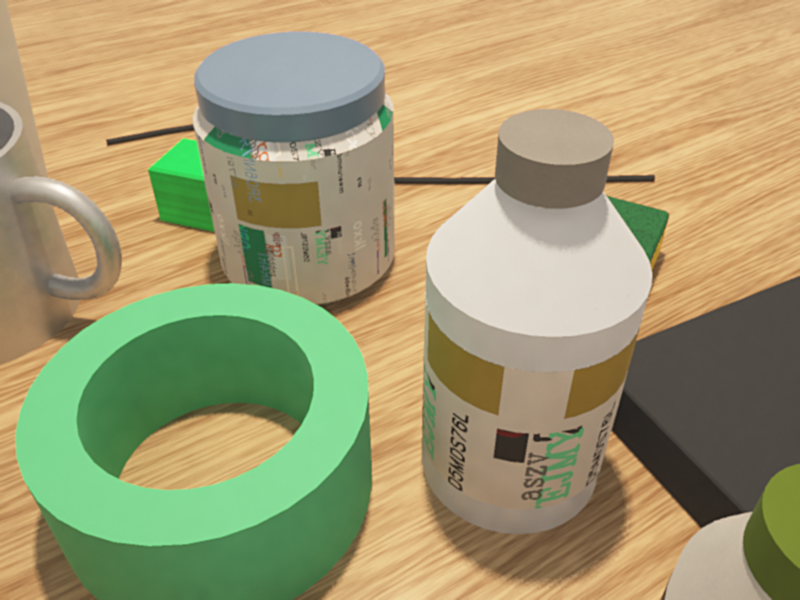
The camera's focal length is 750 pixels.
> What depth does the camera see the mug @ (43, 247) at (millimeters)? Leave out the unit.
320
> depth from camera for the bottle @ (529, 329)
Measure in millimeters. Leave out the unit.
200
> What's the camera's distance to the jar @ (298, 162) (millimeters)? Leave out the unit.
296
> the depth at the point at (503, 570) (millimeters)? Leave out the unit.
251
